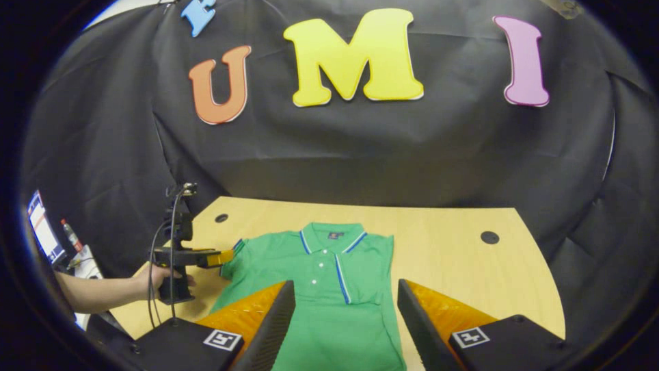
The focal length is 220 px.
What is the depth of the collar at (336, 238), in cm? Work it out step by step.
Real size ~ 16.4 cm
Edge pixels: (300, 238), (363, 238)
Apparent size = 363 - 300 = 63 px
Distance from the camera = focal length * real size / apparent size = 220 * 16.4 / 63 = 57.3 cm
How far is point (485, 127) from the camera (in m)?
0.455
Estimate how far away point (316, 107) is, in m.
0.552
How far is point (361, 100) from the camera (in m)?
0.514
